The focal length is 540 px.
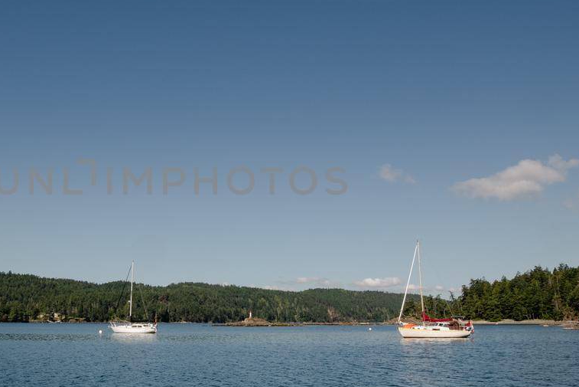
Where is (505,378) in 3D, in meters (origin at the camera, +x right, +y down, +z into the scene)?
(22.88, 20.86, 68.77)

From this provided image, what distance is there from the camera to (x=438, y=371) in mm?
75787

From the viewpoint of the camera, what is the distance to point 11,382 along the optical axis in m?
52.8

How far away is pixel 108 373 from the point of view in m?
65.2

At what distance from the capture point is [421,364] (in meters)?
85.9

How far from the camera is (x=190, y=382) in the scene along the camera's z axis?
59.6m

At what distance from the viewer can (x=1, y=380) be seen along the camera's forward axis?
178 ft

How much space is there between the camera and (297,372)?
236ft

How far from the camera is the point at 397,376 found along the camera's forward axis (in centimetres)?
7009

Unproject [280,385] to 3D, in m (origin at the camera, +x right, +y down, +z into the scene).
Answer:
(-1.67, 20.32, 58.76)

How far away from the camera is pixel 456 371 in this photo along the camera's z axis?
76228mm

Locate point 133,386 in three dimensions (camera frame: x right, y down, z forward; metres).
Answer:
(-16.35, 20.09, 54.28)

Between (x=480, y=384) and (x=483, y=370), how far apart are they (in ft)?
48.6
